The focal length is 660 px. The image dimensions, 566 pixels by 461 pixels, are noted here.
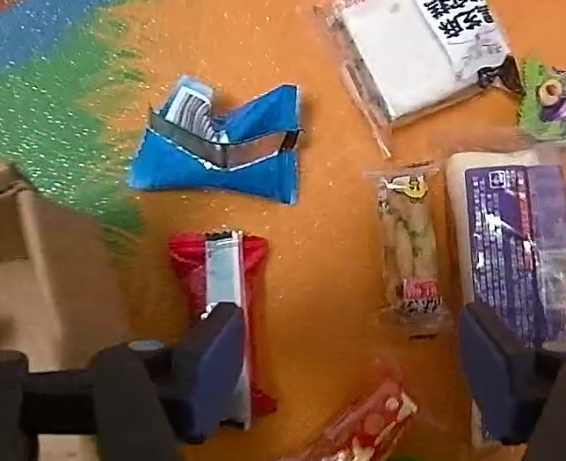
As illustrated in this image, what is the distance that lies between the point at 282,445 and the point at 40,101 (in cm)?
15.7

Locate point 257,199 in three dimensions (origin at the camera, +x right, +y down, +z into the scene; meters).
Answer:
(-0.010, -0.012, 0.244)

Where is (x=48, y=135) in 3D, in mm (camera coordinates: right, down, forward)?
(-90, -34, 236)

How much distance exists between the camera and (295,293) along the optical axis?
24.1 centimetres

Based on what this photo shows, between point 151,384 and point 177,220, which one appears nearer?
point 151,384

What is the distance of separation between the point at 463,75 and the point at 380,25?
3.7 cm

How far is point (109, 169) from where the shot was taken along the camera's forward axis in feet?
0.781

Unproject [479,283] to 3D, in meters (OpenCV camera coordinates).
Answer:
(0.070, 0.020, 0.229)

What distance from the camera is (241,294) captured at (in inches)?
8.71

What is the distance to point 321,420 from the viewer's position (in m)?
0.236

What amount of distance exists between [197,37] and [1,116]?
0.275 feet

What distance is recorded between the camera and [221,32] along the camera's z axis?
25.2 cm

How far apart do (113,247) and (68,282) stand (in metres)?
0.086

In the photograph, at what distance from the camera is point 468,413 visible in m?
0.243

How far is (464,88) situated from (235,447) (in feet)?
0.529

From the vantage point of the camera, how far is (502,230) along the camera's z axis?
0.753ft

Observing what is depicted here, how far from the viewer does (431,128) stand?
257 millimetres

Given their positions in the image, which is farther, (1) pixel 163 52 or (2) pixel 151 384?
(1) pixel 163 52

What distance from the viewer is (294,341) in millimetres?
239

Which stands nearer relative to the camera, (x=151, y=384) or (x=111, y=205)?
(x=151, y=384)

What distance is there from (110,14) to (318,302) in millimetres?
139
